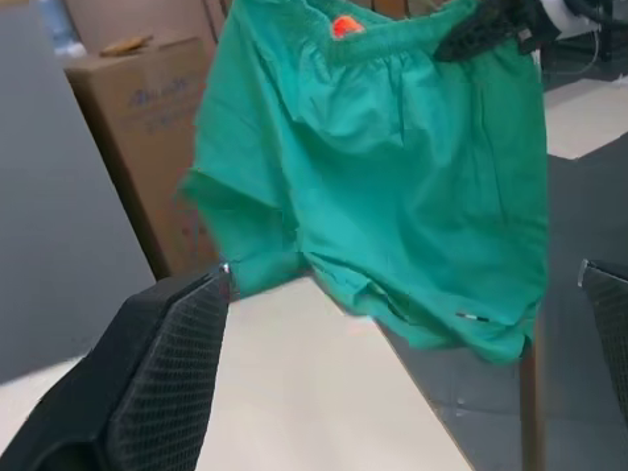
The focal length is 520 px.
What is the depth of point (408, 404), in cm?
37.8
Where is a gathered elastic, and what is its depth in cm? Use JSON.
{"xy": [306, 7], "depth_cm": 42.0}
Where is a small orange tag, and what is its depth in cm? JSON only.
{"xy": [345, 25], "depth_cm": 42.4}
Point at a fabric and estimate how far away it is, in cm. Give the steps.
Pixel: (362, 161)
Edge pixels: (351, 310), (405, 21)
Span in pixels = sqrt((405 - 351)^2 + (310 - 21)^2) = 294 px
True span: about 24.7 cm
Depth = focal length * true span / span in pixels = 520 * 24.7 / 294 = 43.7 cm
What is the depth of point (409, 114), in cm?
42.0
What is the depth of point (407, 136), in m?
0.428
